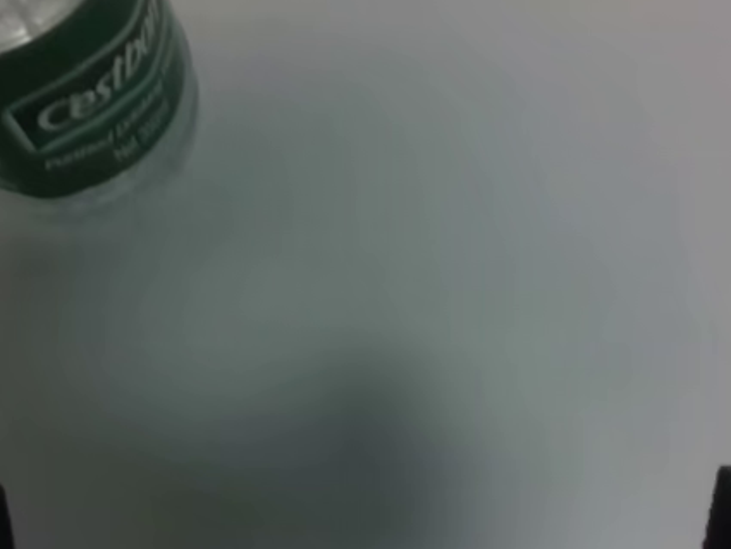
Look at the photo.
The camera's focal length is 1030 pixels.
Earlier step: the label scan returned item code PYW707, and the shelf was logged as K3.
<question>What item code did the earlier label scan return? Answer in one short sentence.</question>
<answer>The label scan returned item code PYW707.</answer>
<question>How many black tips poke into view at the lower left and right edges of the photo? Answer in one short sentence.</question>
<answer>There are two black tips at the edges.</answer>
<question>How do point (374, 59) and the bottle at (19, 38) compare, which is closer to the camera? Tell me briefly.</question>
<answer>The bottle at (19, 38), it seems.</answer>
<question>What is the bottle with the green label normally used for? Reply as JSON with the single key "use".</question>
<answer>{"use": "holding drinking water"}</answer>
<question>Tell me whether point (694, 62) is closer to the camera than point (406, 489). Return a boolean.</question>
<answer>false</answer>
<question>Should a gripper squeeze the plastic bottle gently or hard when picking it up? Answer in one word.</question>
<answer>Gently</answer>
